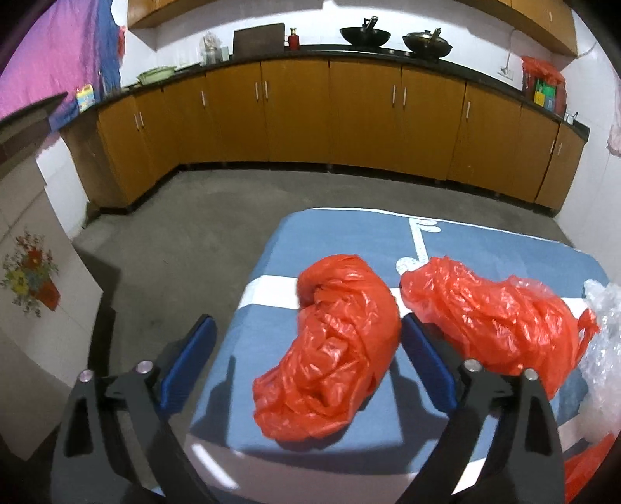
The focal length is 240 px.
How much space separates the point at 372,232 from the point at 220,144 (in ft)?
4.979

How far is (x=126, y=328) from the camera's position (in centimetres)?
67.9

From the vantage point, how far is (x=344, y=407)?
7.6 centimetres

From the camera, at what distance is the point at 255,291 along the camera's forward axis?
184 millimetres

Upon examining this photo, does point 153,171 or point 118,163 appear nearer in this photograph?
point 118,163

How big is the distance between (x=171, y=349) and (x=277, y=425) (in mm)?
51

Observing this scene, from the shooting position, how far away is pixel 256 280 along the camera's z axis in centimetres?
19.5

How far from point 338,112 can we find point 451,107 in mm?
651

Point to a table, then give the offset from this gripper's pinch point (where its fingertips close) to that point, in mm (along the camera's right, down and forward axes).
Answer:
(272, 248), offset (-34, -40, 93)

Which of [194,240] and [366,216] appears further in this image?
[194,240]

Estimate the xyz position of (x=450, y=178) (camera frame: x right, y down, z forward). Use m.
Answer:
(0.888, -0.472, 1.263)

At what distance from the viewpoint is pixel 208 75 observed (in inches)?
41.52

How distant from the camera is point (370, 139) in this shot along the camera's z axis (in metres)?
1.226

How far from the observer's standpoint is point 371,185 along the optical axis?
4.371 feet

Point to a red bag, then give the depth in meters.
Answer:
(334, 357), 0.084 meters

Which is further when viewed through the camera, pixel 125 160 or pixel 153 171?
pixel 153 171

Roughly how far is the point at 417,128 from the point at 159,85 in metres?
1.689

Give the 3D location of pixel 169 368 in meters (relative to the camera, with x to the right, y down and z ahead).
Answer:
(-0.049, 0.040, 0.066)

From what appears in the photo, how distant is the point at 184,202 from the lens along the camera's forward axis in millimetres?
1288
